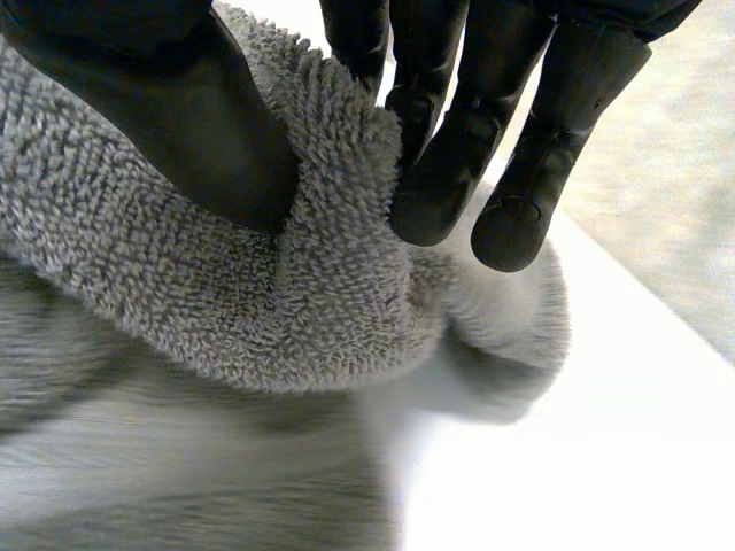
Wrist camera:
### The surface at [688, 385] or the surface at [594, 201], farther from camera?
The surface at [594, 201], by depth.

### What's the straight distance from the surface at [598, 149] over to the surface at [619, 165], in mm?
The distance is about 32mm.

### What distance is the surface at [631, 256] from the camera at, in mm?
About 503mm.

